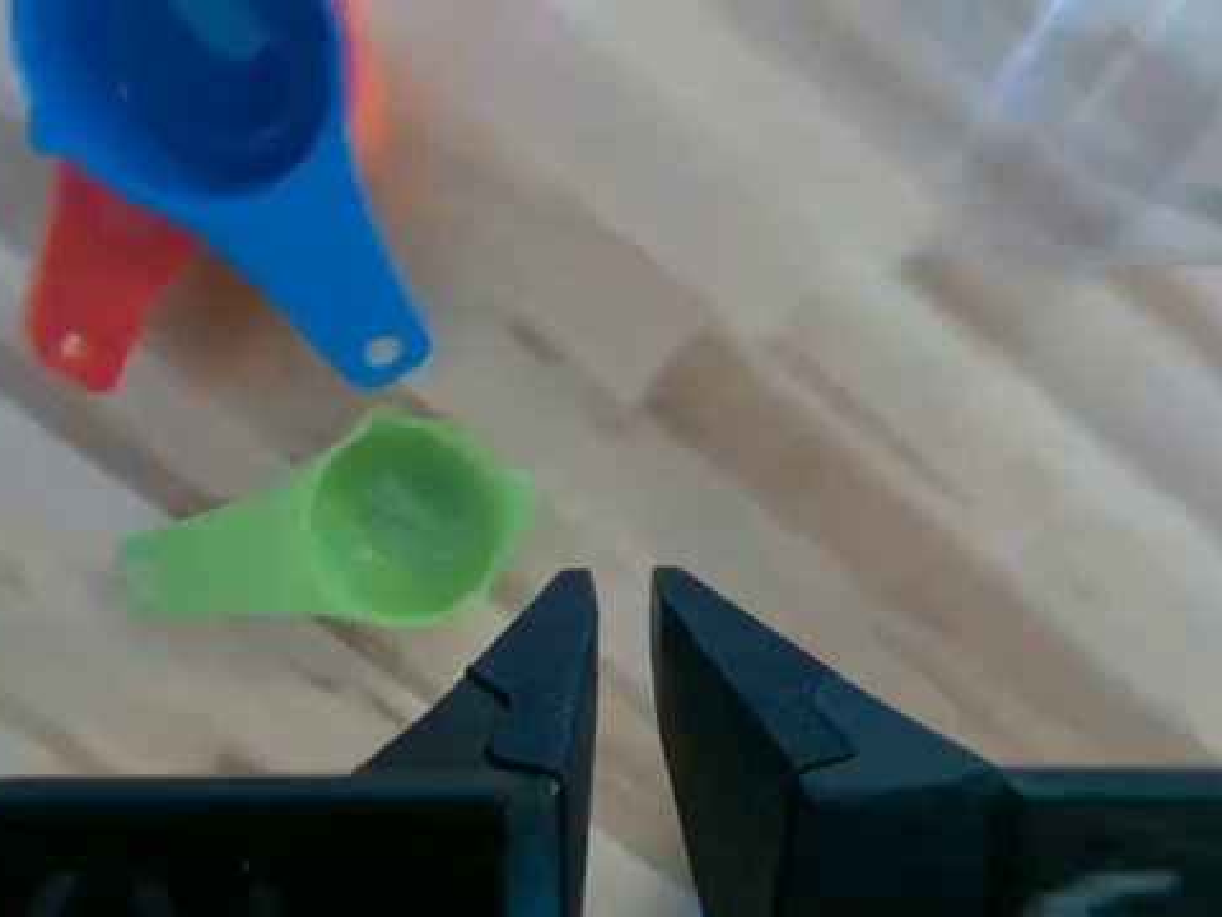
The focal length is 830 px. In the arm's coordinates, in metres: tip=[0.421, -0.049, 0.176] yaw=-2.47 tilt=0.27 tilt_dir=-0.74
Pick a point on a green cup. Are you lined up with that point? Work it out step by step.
Green cup: pixel (388, 528)
Where the gripper would land: (602, 466)
Error right in the image: about -0.074 m
Error up in the image: about -0.021 m
Image right, in the arm's axes = (cos(yaw), sin(yaw)) = (cos(-2.47), sin(-2.47)) = (-0.783, -0.622)
Image up, in the arm's axes = (-sin(yaw), cos(yaw)) = (0.622, -0.783)
Move = error right * image right + error up * image up = -0.074 * (-0.783, -0.622) + (-0.021) * (0.622, -0.783) = (0.045, 0.062) m
Target = tip + move = (0.421, -0.049) + (0.045, 0.062) = (0.466, 0.013) m
Length of the move = sqrt(0.045^2 + 0.062^2) = 0.077 m
Lined up (within 0.02 m)? 0.077 >= 0.02, so no
